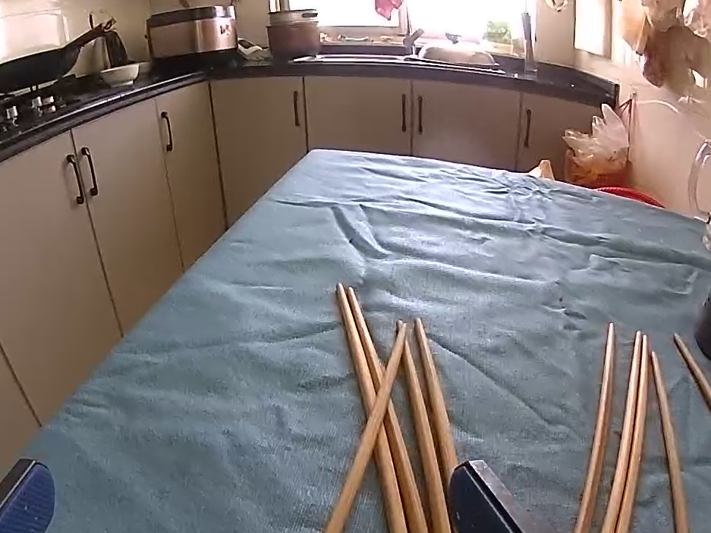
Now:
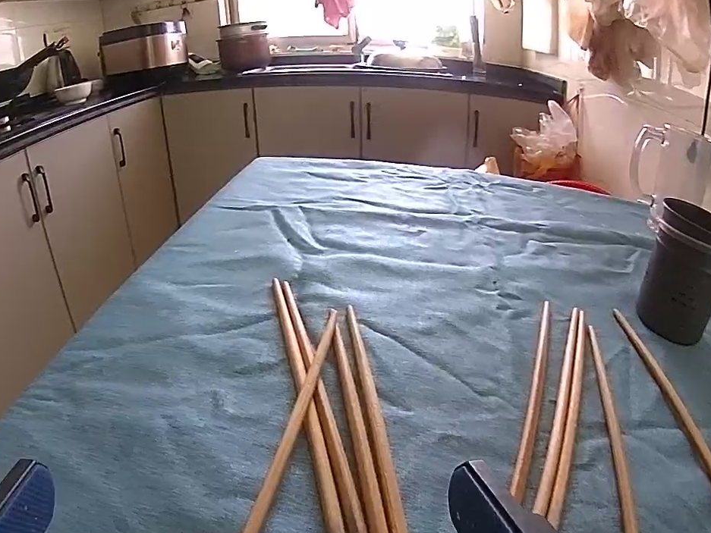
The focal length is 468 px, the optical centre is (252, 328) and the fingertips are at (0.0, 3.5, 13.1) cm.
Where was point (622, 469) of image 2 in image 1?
[680, 507]
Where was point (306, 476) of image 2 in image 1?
[375, 506]
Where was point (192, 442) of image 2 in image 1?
[254, 463]
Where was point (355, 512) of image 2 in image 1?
out of view
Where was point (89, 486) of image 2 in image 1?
[142, 506]
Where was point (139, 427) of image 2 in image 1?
[197, 444]
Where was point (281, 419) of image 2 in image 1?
[349, 441]
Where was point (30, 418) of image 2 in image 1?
[78, 426]
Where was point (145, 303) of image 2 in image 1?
[201, 304]
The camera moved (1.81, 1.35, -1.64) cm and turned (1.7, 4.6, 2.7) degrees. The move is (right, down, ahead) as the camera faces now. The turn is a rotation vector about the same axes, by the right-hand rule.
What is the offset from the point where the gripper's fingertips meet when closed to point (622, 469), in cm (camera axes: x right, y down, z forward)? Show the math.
In image 1: (680, 507)
Lens distortion: too large to triangulate
Depth ~ 18.1 cm
Right of the camera ~ 19.6 cm
Down from the camera ~ 7.5 cm
Offset = (right, down, depth) - fingertips = (19.6, 7.5, 18.1) - (0.0, 3.5, 13.1) = (19.6, 4.0, 5.0) cm
Would closing now pinch that exact spot? no
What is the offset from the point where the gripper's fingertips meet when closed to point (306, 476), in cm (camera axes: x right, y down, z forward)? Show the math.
In image 1: (375, 506)
Lens distortion: too large to triangulate
Depth ~ 21.4 cm
Right of the camera ~ 2.6 cm
Down from the camera ~ 7.1 cm
Offset = (right, down, depth) - fingertips = (2.6, 7.1, 21.4) - (0.0, 3.5, 13.1) = (2.6, 3.6, 8.3) cm
Would closing now pinch that exact spot? no
